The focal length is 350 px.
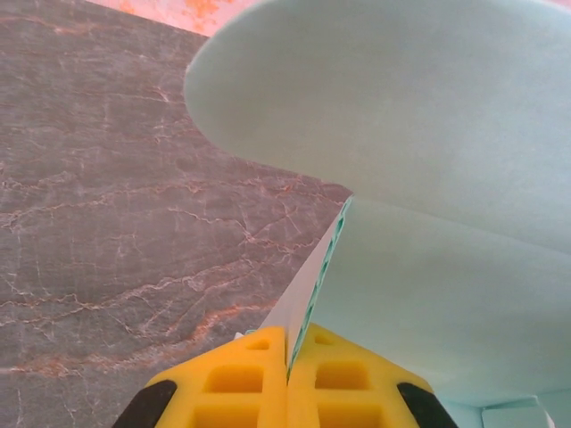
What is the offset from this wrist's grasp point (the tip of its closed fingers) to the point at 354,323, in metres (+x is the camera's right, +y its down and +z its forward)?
(0.025, 0.004, 0.031)

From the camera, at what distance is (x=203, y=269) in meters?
0.218

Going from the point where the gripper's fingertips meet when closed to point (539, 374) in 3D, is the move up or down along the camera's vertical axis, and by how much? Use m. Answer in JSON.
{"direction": "down", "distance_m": 0.027}

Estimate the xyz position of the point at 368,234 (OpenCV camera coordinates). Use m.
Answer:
(0.022, 0.005, 0.087)

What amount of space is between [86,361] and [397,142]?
189mm

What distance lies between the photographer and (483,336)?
0.121 metres

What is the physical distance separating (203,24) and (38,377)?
1.064 ft

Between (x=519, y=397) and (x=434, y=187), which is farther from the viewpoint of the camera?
(x=519, y=397)

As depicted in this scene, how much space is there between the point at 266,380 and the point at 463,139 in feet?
0.183

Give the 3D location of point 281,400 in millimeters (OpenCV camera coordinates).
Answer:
(0, 31, 58)

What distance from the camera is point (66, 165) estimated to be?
235 mm

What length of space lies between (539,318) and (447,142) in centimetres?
8.3

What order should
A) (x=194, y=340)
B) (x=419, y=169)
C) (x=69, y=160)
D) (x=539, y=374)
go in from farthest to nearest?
(x=69, y=160) > (x=194, y=340) > (x=539, y=374) > (x=419, y=169)

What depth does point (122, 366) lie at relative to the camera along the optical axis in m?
0.180

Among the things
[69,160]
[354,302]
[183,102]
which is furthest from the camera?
[183,102]

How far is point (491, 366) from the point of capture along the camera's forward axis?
0.137 m

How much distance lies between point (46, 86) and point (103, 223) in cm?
13.3

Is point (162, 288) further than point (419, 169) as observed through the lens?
Yes

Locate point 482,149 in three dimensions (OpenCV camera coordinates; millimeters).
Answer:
(35, -12, 61)

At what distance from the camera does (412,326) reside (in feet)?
0.398

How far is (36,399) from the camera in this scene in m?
0.165

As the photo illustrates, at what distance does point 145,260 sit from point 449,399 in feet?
0.595

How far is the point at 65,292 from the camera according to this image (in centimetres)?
19.3

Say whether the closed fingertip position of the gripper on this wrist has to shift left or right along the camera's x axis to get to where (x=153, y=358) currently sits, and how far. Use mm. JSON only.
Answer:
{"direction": "left", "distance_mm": 69}

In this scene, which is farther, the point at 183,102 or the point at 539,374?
the point at 183,102

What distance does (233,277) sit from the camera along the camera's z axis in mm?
220

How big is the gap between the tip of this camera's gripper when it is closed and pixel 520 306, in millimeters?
72
